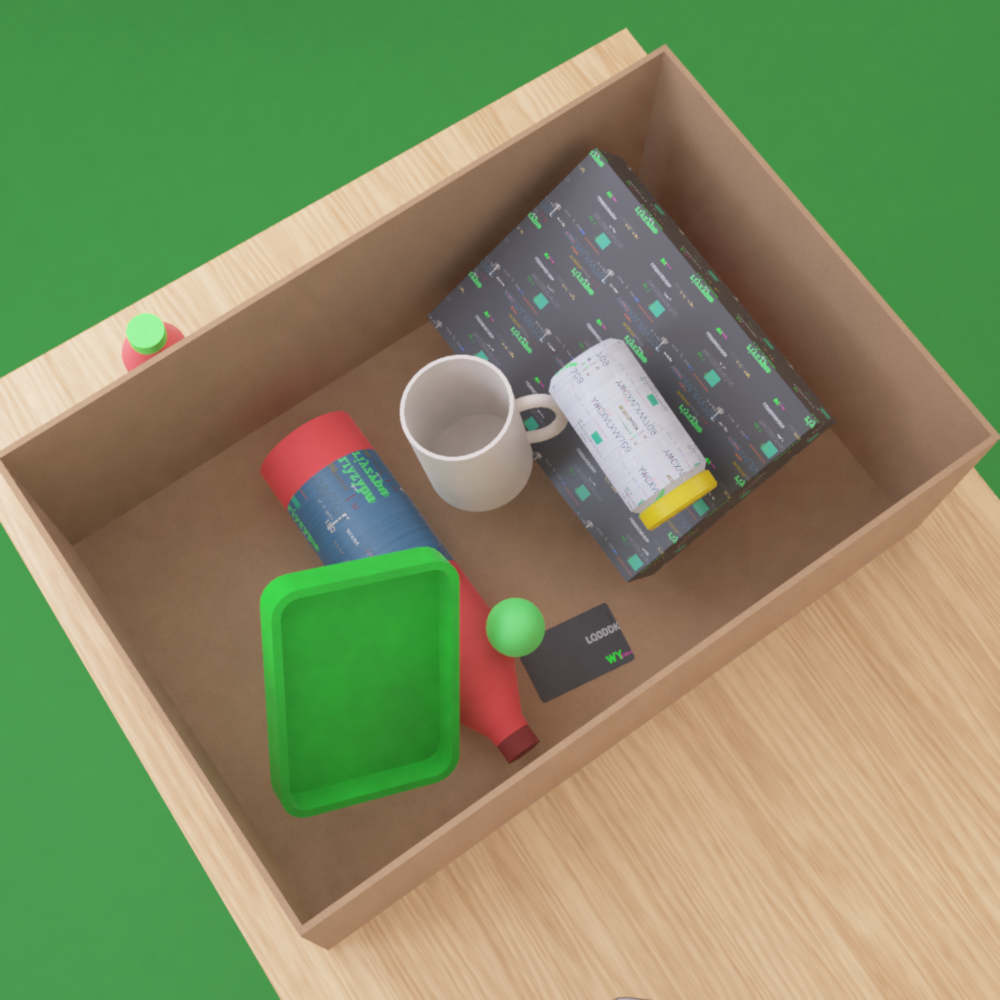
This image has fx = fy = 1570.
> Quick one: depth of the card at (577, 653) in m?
Its depth is about 1.29 m.
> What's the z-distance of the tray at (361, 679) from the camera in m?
1.16 m from the camera.
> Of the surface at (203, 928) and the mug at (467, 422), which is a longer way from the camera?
The surface at (203, 928), by depth.
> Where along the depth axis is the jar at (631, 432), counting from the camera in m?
Maybe 1.14 m.
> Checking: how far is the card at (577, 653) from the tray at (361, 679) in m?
Approximately 0.21 m.
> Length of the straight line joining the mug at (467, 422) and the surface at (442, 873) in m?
Roughly 0.36 m in a straight line.
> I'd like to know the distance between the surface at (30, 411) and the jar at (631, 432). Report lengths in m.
Estimated: 0.55 m.
